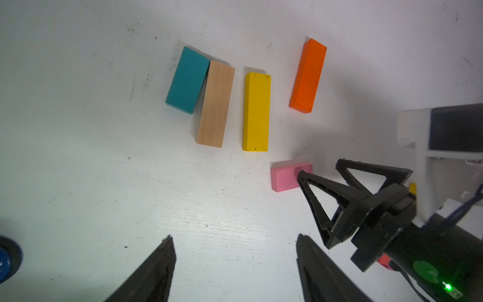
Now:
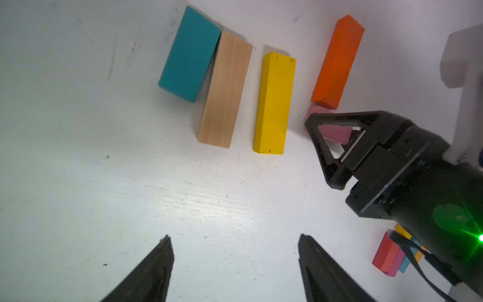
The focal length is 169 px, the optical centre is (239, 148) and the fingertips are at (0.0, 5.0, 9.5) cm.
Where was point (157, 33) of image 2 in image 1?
[164, 66]
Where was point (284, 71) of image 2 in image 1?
[262, 86]
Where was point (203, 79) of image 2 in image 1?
[198, 96]
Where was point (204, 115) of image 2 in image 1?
[200, 122]
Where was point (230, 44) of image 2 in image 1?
[217, 70]
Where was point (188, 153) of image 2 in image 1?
[190, 153]
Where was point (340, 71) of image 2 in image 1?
[310, 82]
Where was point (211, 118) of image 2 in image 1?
[206, 124]
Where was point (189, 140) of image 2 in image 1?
[190, 143]
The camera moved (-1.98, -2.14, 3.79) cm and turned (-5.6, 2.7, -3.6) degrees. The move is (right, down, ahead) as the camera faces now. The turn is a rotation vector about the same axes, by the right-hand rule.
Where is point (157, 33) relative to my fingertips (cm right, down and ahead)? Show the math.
In image 1: (164, 66)
Lens distortion: small
Corrected for the turn = (164, 66) rotated by (5.6, -2.7, 3.6) degrees = (156, 37)
Disparity in y = 37 - 33 = 4 px, too small to triangulate
Depth ~ 13.2 cm
Right of the camera ~ -6.4 cm
Down from the camera ~ -8.4 cm
Offset = (right, down, depth) - fingertips = (-6.4, -8.4, 13.2) - (0.0, 5.0, 9.5) = (-6.4, -13.4, 3.7) cm
Would the fingertips close on that exact spot? no
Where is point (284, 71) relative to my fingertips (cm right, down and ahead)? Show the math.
In image 1: (262, 86)
Lens distortion: small
Corrected for the turn = (262, 86) rotated by (5.6, -2.7, 3.6) degrees = (259, 68)
Disparity in x = 259 - 284 = -25 px
Pixels from centre = 259 - 239 = 20 px
Depth = (focal length * move right - pixels from centre * move ahead) / disparity = (169 * (-1.98) - 20 * 3.79) / (-25) = (-334.62 - 75.8) / (-25) = -410.42 / (-25) = 16.4 cm
Right of the camera ~ 4.4 cm
Down from the camera ~ -7.0 cm
Offset = (right, down, depth) - fingertips = (4.4, -7.0, 16.4) - (0.0, 5.0, 9.5) = (4.4, -12.0, 6.9) cm
Would the fingertips close on that exact spot? no
